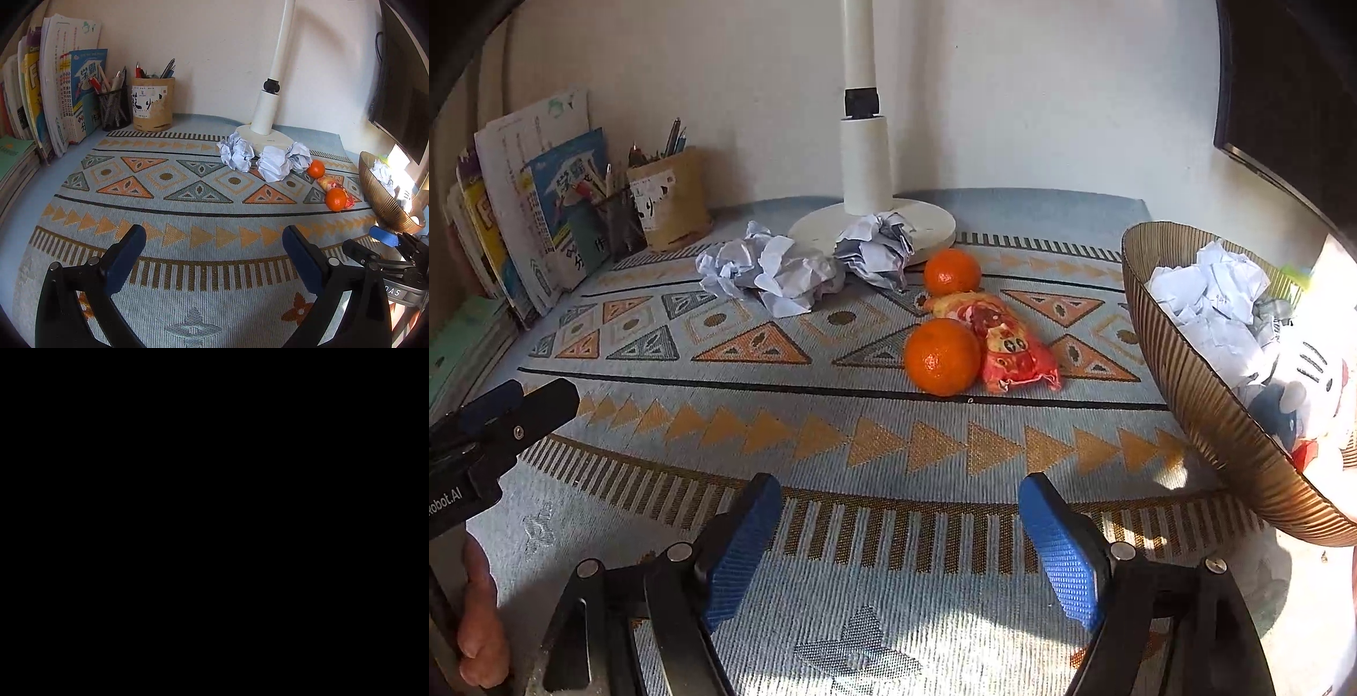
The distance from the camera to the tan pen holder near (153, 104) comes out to 11.6 inches.
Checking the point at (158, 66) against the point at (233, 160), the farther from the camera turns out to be the point at (158, 66).
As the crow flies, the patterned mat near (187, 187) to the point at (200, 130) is 7.6 inches.
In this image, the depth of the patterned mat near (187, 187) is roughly 8.7 inches.
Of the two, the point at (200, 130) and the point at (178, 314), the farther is the point at (200, 130).
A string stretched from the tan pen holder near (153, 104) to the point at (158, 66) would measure 4.9 inches.
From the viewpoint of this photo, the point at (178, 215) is 7.2 inches away.
